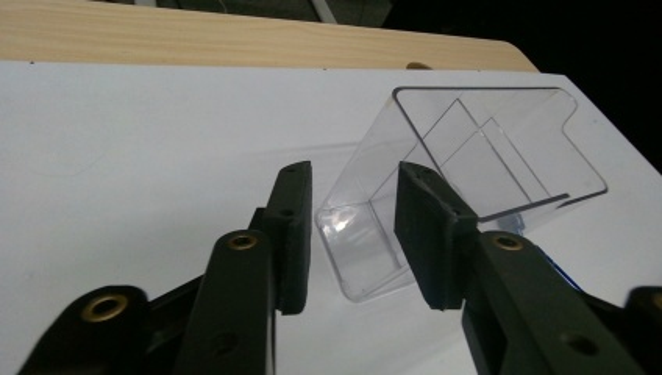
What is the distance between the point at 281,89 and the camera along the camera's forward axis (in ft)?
0.860

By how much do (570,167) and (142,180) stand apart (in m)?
0.239

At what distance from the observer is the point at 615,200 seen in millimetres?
342

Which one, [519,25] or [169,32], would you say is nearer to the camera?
[169,32]

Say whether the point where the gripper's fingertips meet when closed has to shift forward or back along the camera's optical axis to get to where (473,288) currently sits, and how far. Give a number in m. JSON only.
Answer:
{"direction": "back", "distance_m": 0.036}

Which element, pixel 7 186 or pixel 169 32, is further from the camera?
pixel 169 32

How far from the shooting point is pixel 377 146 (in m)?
0.144

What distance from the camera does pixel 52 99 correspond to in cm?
19.4

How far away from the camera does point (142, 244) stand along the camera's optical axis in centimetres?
16.7

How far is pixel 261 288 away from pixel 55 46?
28.2cm

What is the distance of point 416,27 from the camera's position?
1244 mm

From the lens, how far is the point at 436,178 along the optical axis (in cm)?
9.9

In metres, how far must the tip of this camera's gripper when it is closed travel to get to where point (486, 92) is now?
0.092

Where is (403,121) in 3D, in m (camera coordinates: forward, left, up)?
(0.126, -0.027, 0.025)

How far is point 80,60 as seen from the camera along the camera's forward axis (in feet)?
0.785

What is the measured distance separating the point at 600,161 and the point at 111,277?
0.465 meters

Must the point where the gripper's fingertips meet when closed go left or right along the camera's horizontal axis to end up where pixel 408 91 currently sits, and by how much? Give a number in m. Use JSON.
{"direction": "right", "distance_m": 0.021}

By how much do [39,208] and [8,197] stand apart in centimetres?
1.4

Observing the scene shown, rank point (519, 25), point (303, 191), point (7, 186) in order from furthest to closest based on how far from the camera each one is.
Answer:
1. point (519, 25)
2. point (7, 186)
3. point (303, 191)

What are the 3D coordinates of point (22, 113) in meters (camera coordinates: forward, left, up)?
(0.184, 0.168, 0.041)

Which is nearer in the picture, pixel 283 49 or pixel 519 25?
pixel 283 49

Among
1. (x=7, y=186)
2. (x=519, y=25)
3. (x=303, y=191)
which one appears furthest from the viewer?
(x=519, y=25)

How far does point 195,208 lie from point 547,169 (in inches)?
8.03

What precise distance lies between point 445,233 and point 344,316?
0.119 metres

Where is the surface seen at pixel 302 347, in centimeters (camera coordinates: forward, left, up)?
(16.6, 1.4, -7.9)

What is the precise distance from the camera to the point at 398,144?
0.131 meters

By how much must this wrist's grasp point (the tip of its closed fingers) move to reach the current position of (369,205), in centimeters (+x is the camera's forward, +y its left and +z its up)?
(4.5, -0.8, -0.6)
